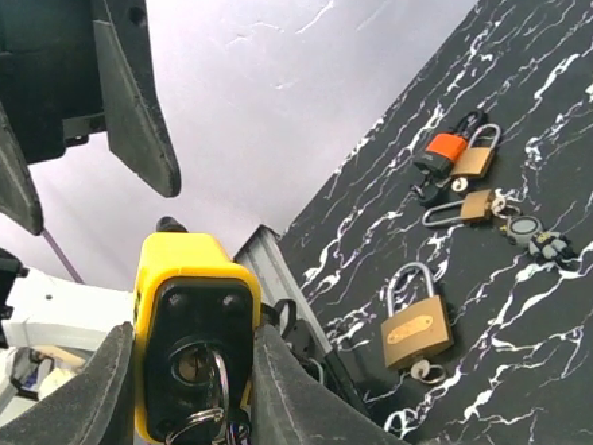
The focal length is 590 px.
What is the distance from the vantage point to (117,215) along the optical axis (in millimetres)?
808

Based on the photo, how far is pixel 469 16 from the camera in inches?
30.71

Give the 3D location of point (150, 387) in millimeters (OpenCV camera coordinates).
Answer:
(-34, 39, 132)

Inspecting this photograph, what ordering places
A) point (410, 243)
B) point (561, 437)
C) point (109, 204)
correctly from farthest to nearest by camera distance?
point (109, 204)
point (410, 243)
point (561, 437)

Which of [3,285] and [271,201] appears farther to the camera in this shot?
[271,201]

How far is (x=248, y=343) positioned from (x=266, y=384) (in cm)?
3.8

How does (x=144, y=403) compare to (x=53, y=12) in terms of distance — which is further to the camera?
(x=53, y=12)

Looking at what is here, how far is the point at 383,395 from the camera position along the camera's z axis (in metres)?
0.553

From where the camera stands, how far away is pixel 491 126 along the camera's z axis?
2.102 ft

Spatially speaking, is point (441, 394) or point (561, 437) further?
point (441, 394)

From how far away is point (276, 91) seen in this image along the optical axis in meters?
0.797

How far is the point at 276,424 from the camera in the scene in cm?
8.4

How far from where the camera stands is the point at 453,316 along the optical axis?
21.47 inches

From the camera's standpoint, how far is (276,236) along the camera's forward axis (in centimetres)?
85.5

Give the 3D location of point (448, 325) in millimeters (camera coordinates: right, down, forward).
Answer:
(130, 91, 533)

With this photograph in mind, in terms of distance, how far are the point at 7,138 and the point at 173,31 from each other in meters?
0.566

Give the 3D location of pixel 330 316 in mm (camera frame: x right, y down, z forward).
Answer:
(37, 106, 668)

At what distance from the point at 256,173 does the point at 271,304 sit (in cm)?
19.1

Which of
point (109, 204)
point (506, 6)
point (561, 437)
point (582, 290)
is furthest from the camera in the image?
point (109, 204)

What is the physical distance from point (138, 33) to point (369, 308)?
446 millimetres

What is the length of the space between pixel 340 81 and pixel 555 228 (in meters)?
0.387

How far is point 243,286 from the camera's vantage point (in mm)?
134

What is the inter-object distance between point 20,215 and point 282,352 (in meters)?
0.136
